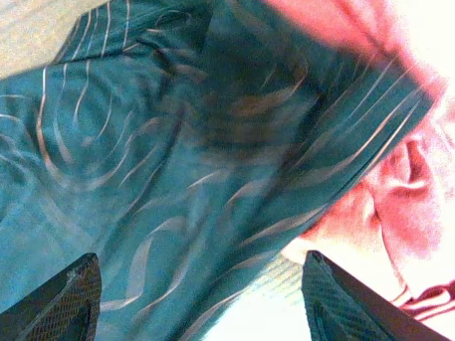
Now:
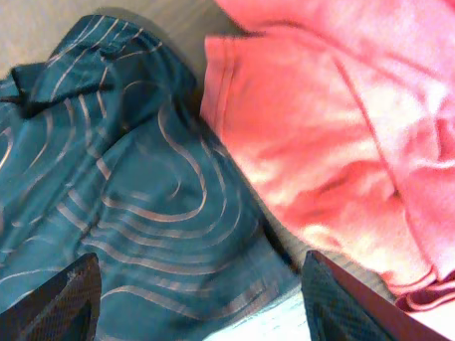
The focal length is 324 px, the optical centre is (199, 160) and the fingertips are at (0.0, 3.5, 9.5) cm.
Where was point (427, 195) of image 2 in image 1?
[401, 214]
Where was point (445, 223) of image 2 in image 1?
[416, 241]
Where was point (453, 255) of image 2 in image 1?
[425, 274]
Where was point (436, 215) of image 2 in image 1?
[408, 234]
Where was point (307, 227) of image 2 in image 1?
[290, 242]
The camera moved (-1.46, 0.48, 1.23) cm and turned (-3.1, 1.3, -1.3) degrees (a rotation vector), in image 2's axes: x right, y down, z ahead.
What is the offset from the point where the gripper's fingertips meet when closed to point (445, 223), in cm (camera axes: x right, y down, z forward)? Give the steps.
In image 1: (416, 241)
Lens distortion: small
Corrected for the turn = (416, 241) rotated by (3.1, -1.3, 1.3) degrees = (401, 226)
Shift in x = 401 − 445 = -44 px
Pixels from centre = 401 − 199 = 202 px
Depth = (focal length × move right − pixels from centre × move ahead) / shift = (324 × (-1.46) − 202 × 1.23) / (-44) = (-473.04 − 248.46) / (-44) = -721.5 / (-44) = 16.4 cm
Right of the camera = (x − centre x) × depth / focal length = (445 − 199) × 16.4 / 324 = 12.5 cm
Down from the camera = (y − centre y) × depth / focal length = (223 − 160) × 16.4 / 324 = 3.2 cm
Offset = (right, down, depth) − fingertips = (12.5, 3.2, 16.4) − (0.0, 3.5, 9.5) = (12.5, -0.3, 6.9) cm
Would the fingertips close on that exact spot? no
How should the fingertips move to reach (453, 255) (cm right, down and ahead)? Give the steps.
In image 1: (425, 274)
Lens distortion: small
Corrected for the turn = (425, 274) rotated by (3.1, -1.3, 1.3) degrees = (408, 258)
Shift in x = 408 − 453 = -45 px
Pixels from centre = 408 − 199 = 209 px
Depth = (focal length × move right − pixels from centre × move ahead) / shift = (324 × (-1.46) − 209 × 1.23) / (-45) = (-473.04 − 257.07) / (-45) = -730.11 / (-45) = 16.2 cm
Right of the camera ≈ 12.9 cm
Down from the camera ≈ 4.8 cm
Offset = (right, down, depth) − fingertips = (12.9, 4.8, 16.2) − (0.0, 3.5, 9.5) = (12.9, 1.3, 6.7) cm
Would the fingertips close on that exact spot? no
